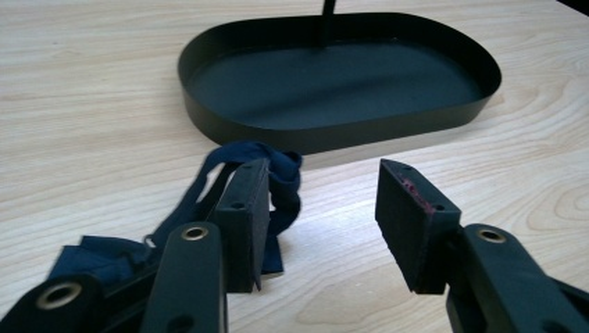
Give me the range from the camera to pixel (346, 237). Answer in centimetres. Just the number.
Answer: 18.8
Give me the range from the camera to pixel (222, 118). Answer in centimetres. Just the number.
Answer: 20.2
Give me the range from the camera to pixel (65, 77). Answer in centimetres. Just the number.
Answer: 25.4
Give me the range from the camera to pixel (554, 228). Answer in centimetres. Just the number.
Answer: 21.0
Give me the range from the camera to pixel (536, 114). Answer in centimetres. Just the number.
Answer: 29.5
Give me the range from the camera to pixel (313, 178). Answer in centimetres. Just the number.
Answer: 21.5
